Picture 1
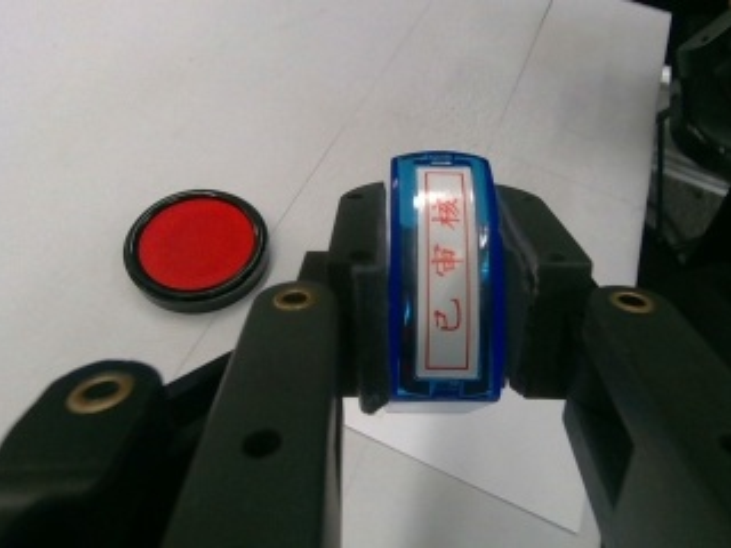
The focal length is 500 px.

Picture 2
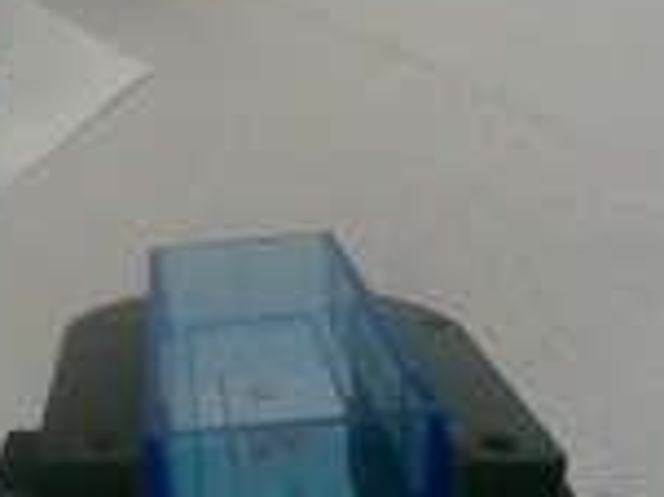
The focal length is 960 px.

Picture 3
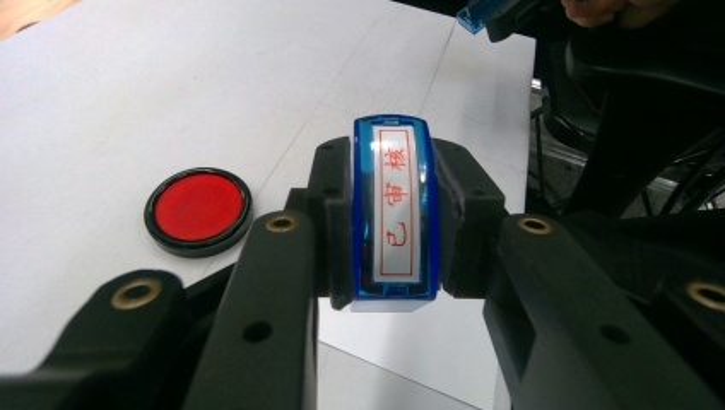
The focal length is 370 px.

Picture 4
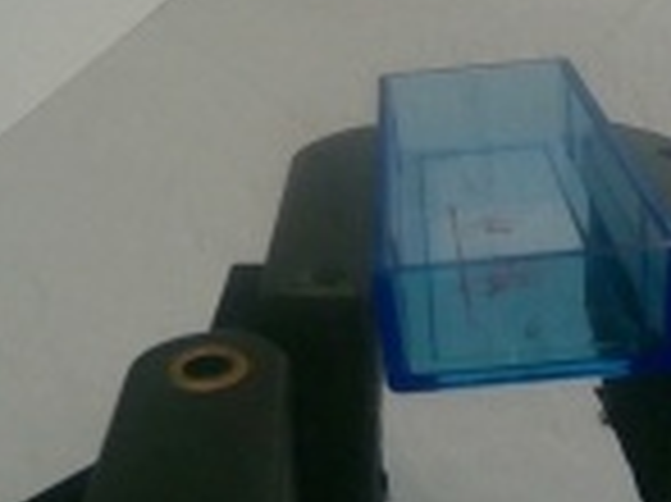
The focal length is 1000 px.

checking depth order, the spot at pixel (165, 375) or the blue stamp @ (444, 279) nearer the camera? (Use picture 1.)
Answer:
The blue stamp @ (444, 279).
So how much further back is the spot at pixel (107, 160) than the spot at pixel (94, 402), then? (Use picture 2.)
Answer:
166 millimetres.
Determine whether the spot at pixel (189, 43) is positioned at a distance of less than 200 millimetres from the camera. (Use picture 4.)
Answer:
No.
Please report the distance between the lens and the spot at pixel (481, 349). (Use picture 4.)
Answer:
80 millimetres.
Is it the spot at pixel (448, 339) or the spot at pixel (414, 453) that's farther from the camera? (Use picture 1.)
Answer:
The spot at pixel (414, 453).
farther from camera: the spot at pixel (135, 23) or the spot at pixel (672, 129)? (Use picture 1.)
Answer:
The spot at pixel (672, 129).
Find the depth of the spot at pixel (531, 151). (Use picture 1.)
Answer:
324 millimetres.
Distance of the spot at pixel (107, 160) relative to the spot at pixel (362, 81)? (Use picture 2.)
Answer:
71 millimetres.
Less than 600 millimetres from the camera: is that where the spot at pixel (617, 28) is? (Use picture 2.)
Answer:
Yes.
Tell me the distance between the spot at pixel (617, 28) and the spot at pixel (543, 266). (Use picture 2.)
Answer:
80 millimetres.
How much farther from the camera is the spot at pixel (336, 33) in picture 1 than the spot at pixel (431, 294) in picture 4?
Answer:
295 millimetres.
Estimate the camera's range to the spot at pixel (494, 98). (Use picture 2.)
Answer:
255 millimetres.
